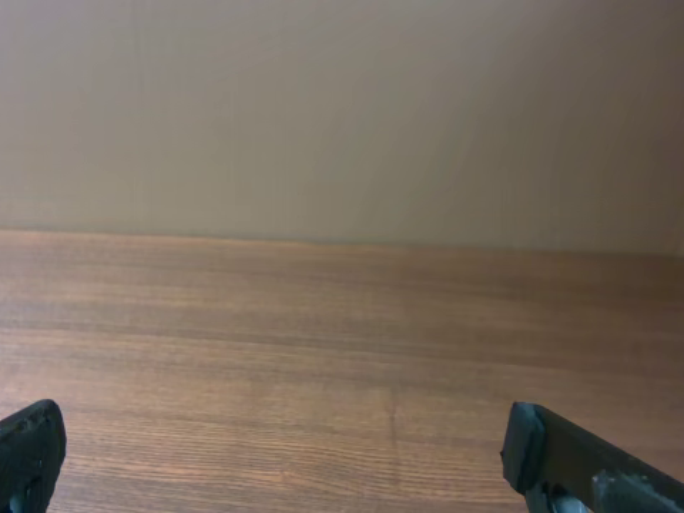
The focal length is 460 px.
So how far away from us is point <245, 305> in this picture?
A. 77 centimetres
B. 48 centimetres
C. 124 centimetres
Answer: B
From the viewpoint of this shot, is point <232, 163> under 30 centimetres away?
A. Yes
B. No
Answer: B
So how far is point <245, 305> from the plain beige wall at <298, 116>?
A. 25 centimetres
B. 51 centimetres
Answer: A
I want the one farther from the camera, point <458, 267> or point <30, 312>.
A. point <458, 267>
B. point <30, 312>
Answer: A
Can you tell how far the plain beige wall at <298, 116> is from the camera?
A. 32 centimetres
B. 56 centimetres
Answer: B
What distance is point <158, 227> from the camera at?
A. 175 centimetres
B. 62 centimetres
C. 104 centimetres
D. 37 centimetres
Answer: B
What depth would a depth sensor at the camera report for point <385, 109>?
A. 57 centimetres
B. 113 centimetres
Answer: A
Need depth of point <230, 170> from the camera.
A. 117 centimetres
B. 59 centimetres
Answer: B
